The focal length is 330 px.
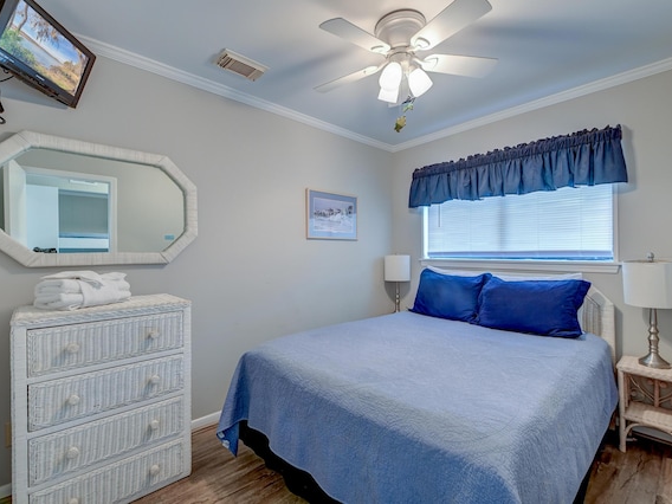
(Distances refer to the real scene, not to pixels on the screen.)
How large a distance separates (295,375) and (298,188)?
5.99 ft

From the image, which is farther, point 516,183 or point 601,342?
point 516,183

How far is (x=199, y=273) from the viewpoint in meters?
2.37

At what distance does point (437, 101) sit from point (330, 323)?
2.20m

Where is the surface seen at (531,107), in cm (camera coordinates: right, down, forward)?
(165, -122, 282)

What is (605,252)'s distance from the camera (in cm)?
253

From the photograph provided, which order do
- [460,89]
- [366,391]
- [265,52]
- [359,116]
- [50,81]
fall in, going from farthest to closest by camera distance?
[359,116] → [460,89] → [265,52] → [50,81] → [366,391]

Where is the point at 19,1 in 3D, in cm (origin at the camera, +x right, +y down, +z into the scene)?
(-139, -110, 143)

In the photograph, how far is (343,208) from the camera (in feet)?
11.1

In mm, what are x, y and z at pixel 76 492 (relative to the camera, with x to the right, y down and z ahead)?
(-1202, 1113, 1507)

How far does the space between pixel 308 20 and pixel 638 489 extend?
3028 millimetres

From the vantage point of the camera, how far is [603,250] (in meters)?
2.53

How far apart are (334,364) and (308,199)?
1756mm

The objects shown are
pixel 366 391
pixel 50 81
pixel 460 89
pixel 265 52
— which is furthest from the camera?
pixel 460 89

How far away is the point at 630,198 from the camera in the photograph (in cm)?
239

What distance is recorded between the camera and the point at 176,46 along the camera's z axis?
200 centimetres

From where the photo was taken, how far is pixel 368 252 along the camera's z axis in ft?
12.0

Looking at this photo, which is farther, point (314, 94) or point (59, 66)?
point (314, 94)

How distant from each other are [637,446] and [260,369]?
95.0 inches

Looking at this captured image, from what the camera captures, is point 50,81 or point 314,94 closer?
point 50,81

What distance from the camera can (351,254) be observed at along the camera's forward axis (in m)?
3.48

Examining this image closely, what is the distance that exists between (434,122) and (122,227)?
110 inches

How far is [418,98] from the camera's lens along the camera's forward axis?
2698 millimetres
